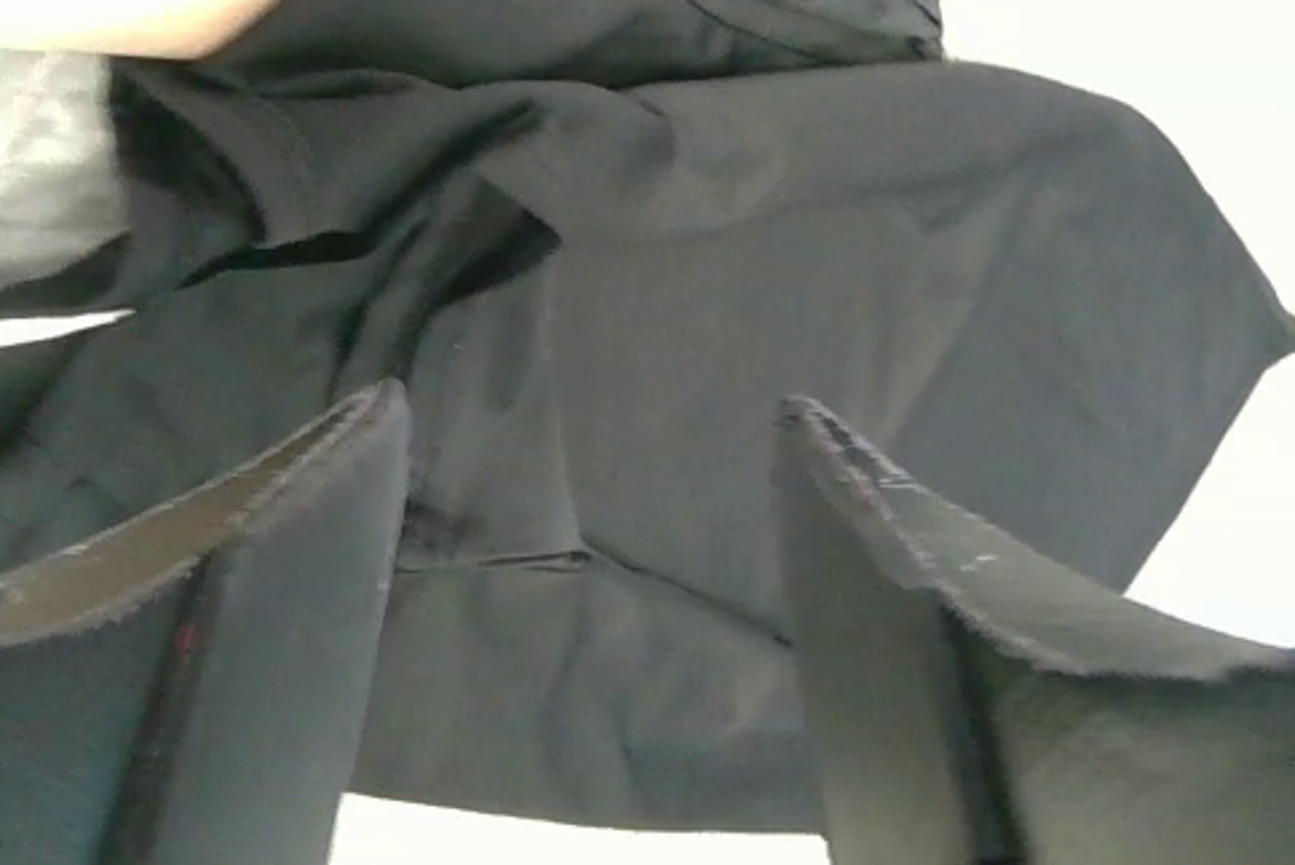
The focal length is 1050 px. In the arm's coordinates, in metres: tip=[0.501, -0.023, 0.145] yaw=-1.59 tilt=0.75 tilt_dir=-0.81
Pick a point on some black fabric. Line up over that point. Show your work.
Black fabric: pixel (614, 156)
Going straight down, the gripper lands at: (364, 234)
Offset right in the image: about 0.070 m
Offset up in the image: about 0.004 m
Image right, in the arm's axes = (cos(yaw), sin(yaw)) = (cos(-1.59), sin(-1.59)) = (-0.019, -1.000)
Image up, in the arm's axes = (-sin(yaw), cos(yaw)) = (1.000, -0.019)
Move = offset right * image right + offset up * image up = 0.070 * (-0.019, -1.000) + 0.004 * (1.000, -0.019) = (0.003, -0.070) m
Goal = tip + move = (0.501, -0.023) + (0.003, -0.070) = (0.504, -0.093) m
Distance to move = sqrt(0.003^2 + (-0.070)^2) = 0.070 m
Lined up before the move (within 0.02 m)? 0.070 >= 0.02, so no
